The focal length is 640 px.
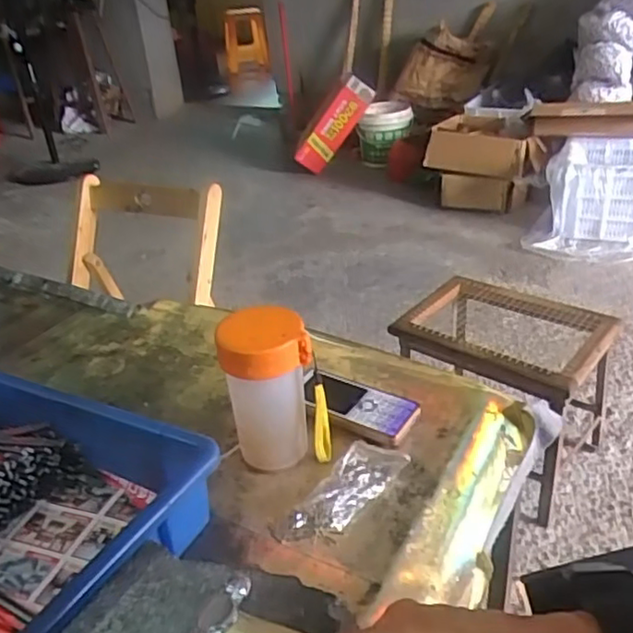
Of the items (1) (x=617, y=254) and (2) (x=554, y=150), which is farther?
(2) (x=554, y=150)

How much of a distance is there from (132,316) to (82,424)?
0.276 meters

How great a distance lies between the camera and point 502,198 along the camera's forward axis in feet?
7.864

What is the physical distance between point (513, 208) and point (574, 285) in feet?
2.151

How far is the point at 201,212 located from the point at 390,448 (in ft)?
2.521

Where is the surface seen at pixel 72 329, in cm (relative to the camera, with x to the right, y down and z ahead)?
(-29.7, 1.6, 77.6)

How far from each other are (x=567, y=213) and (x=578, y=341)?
62.8cm

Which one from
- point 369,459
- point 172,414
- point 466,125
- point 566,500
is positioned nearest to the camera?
point 369,459

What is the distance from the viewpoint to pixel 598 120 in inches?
87.73

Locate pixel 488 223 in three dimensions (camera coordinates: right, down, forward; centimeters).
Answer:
(62.0, -33.4, 229.7)

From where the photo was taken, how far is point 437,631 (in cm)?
29.7

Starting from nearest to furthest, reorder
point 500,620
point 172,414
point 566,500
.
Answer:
point 500,620 < point 172,414 < point 566,500

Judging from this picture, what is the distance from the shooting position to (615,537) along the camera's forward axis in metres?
1.121

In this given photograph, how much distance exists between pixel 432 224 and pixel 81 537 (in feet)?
6.556

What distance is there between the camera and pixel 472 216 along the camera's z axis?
237.0 cm

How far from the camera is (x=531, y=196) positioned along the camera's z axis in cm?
244.1

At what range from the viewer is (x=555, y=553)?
1.103 m

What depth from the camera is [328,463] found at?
553 mm

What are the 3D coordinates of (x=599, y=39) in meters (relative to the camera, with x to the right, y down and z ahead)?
(1.000, -0.980, 2.253)

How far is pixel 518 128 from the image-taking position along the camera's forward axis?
2343 mm

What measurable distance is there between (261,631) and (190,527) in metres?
0.155
